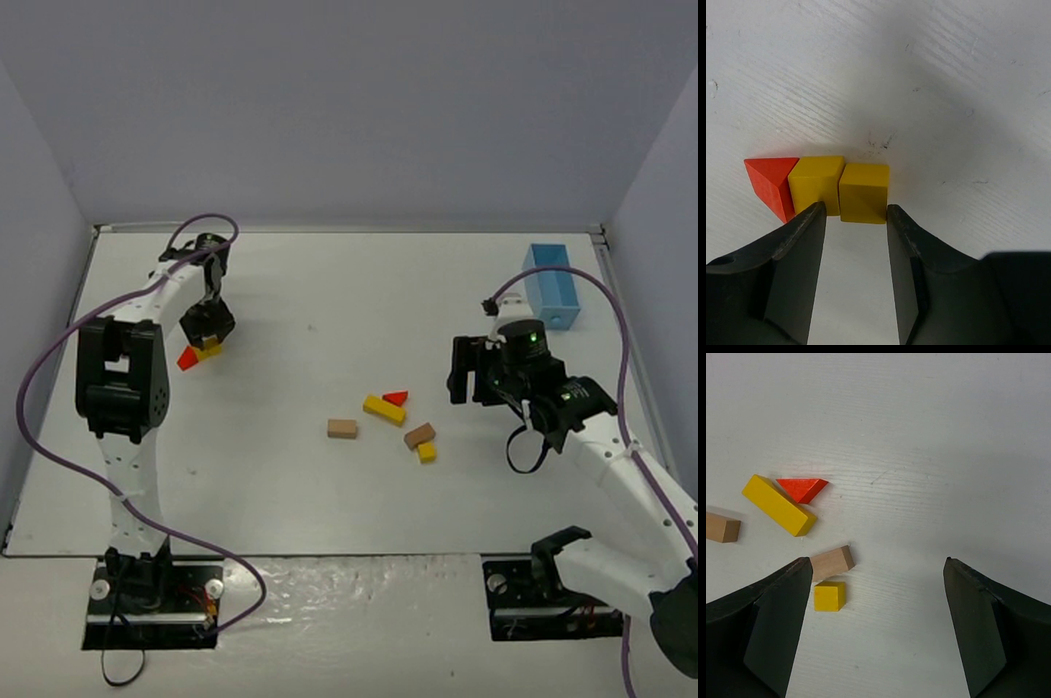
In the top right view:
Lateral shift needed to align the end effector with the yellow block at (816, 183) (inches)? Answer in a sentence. The left/right displacement of the yellow block at (816, 183) relative to the tool tip is 0.8 inches to the left.
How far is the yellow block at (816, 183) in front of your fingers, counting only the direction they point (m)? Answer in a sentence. Measured along the approach axis, the fingertips are short of the yellow block at (816, 183) by 0.005 meters.
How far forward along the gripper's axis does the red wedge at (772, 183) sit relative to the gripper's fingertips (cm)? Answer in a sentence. The forward distance from the fingertips along the approach axis to the red wedge at (772, 183) is 0.5 centimeters.
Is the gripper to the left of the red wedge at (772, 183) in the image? no
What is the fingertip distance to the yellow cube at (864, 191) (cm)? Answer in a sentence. The straight-line distance between the gripper tips and the yellow cube at (864, 191) is 1.5 centimeters.
